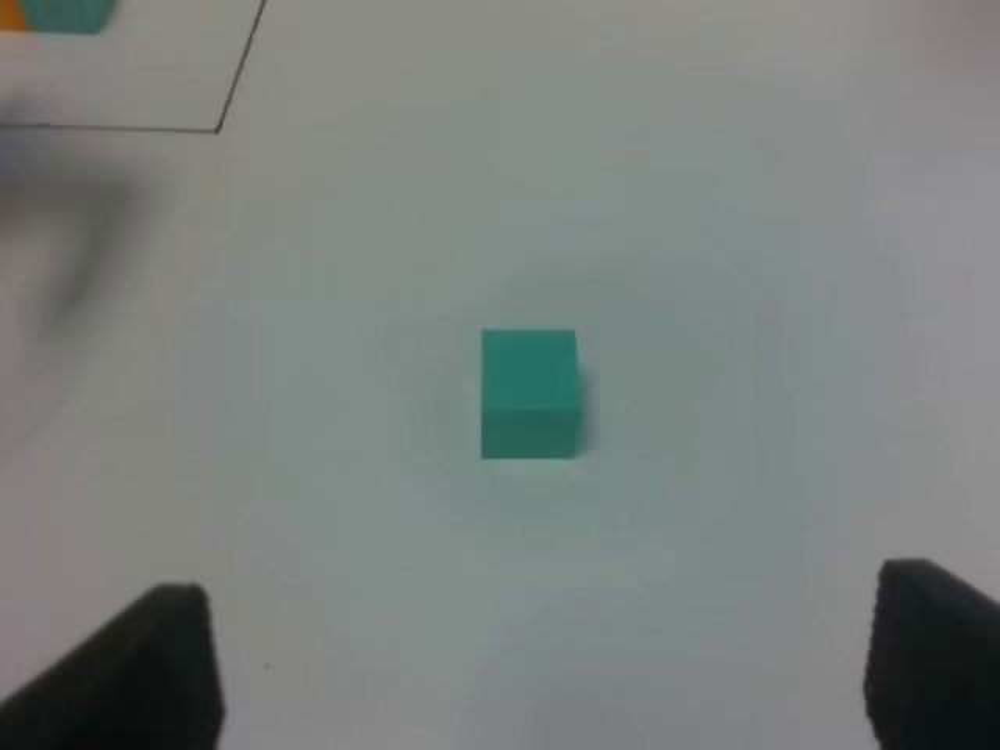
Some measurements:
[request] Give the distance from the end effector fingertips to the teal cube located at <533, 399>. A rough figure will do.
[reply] 10 inches
